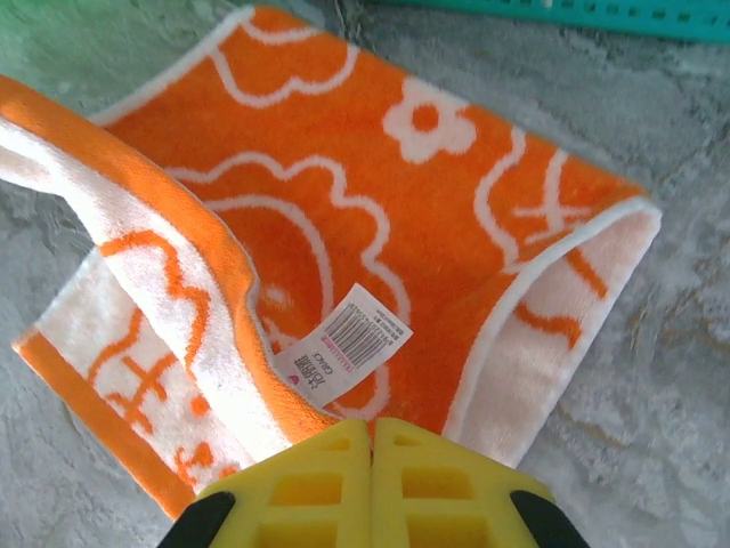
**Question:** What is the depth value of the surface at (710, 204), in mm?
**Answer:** Approximately 199 millimetres

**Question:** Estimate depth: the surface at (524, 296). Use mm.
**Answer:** Approximately 198 millimetres

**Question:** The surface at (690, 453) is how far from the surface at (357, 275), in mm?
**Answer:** Approximately 152 millimetres

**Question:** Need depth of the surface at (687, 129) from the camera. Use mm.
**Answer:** Approximately 213 millimetres

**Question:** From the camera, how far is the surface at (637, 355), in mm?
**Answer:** Approximately 185 millimetres

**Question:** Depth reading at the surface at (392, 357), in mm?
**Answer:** Approximately 195 millimetres

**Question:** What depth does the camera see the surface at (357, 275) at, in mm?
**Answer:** Approximately 211 millimetres

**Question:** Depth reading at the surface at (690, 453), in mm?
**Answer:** Approximately 170 millimetres

